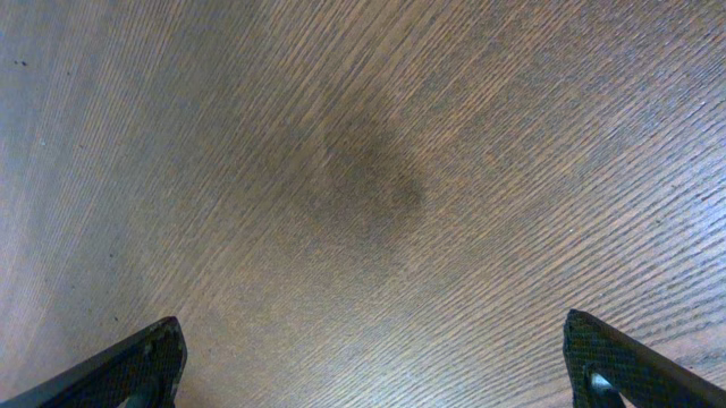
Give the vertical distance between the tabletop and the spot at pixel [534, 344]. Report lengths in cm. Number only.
0.0

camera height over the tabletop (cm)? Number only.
16.2

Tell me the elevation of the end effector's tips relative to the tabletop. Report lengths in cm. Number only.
8.5

